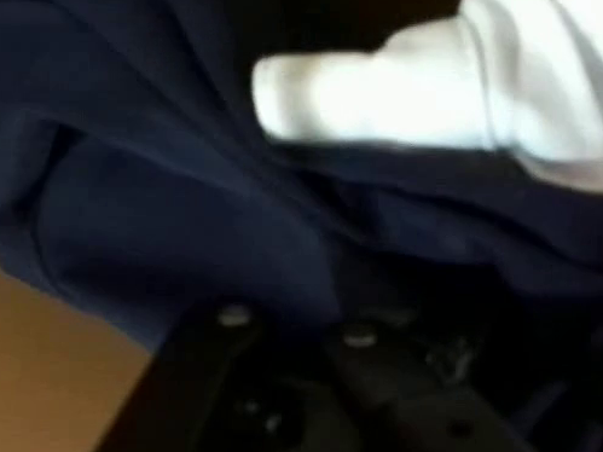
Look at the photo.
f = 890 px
Tell me how far into the scene the spot at <548, 273> sits, measured from the camera.
Options: 26.2 cm | 13.0 cm
13.0 cm
Camera distance of the spot at <419, 409>?
Options: 22.6 cm | 10.4 cm
10.4 cm
closer to camera: the spot at <313, 114> or the spot at <206, 389>?
Options: the spot at <206, 389> | the spot at <313, 114>
the spot at <206, 389>
What is the depth value of the spot at <267, 139>?
Options: 14.4 cm | 24.6 cm
14.4 cm
